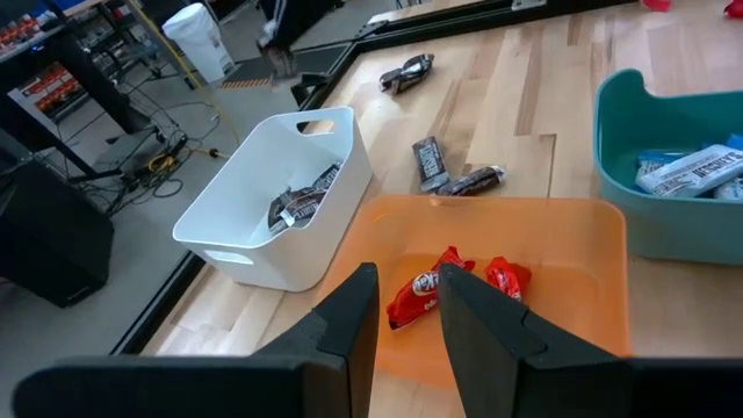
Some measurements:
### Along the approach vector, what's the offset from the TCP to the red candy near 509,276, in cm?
roughly 14.0 cm

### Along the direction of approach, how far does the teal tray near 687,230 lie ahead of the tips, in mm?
roughly 109 mm

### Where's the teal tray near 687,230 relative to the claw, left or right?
right

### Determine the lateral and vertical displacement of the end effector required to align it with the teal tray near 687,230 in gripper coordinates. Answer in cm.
right: 17.6 cm, down: 3.0 cm

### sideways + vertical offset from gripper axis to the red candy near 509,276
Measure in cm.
right: 8.5 cm, down: 7.9 cm

